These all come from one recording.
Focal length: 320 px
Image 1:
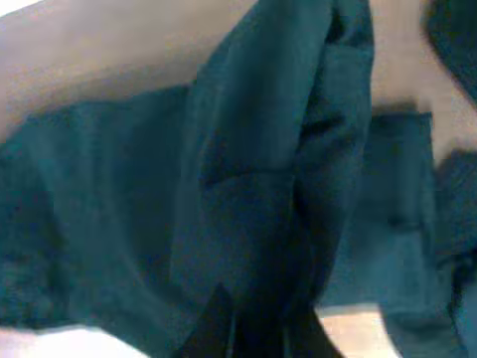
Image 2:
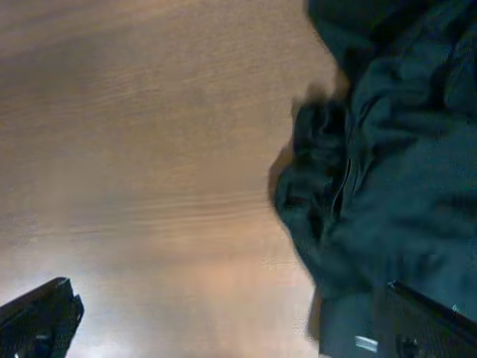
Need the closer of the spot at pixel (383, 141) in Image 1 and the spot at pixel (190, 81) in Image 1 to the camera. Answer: spot at pixel (383, 141) in Image 1
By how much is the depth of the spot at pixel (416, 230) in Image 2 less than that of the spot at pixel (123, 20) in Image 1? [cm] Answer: 6.6
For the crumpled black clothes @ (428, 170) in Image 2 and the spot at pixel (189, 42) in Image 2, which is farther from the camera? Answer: spot at pixel (189, 42) in Image 2
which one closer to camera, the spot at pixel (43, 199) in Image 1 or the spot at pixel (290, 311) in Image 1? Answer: spot at pixel (290, 311) in Image 1
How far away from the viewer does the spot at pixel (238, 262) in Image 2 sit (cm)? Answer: 42.1
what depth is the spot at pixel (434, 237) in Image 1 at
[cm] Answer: 26.0
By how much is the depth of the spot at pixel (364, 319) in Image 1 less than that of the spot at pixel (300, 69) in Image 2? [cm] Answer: 10.6
